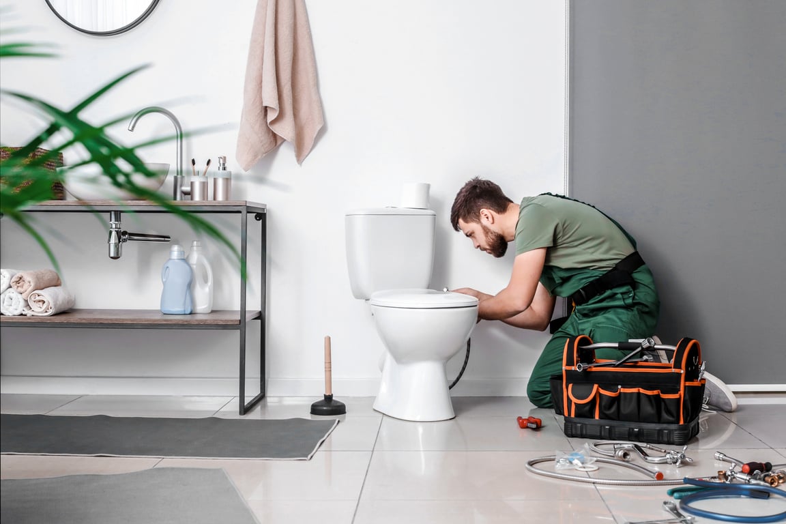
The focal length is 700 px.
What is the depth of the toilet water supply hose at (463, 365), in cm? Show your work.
Edge pixels: (471, 337), (449, 390)
Real span parallel to the image plane ≈ 22.4 cm
Span in the image = √((471 - 449)² + (390 - 337)²) = 57 px
Depth = focal length · real span / span in the image = 700 · 22.4 / 57 = 275.1 cm
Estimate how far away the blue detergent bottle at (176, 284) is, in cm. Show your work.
Edge pixels: (176, 244), (176, 315)
Real span parallel to the image plane ≈ 26.8 cm
Span in the image = 315 - 244 = 71 px
Depth = focal length · real span / span in the image = 700 · 26.8 / 71 = 264.2 cm
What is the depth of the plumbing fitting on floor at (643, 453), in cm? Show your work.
Edge pixels: (589, 449), (688, 457)
Real span parallel to the image plane ≈ 26.8 cm
Span in the image = √((688 - 589)² + (457 - 449)²) = 99 px
Depth = focal length · real span / span in the image = 700 · 26.8 / 99 = 189.5 cm
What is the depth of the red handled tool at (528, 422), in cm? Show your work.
Edge pixels: (516, 421), (542, 423)
Real span parallel to the image plane ≈ 8.4 cm
Span in the image = √((542 - 516)² + (423 - 421)²) = 26 px
Depth = focal length · real span / span in the image = 700 · 8.4 / 26 = 226.2 cm
